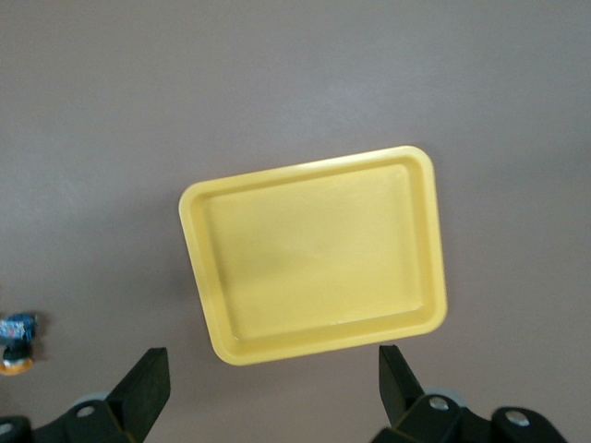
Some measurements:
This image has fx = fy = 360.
sideways alignment to the yellow tray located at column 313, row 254	Right 3.6 cm
the yellow tray along-axis offset from fingertips	34.0 cm
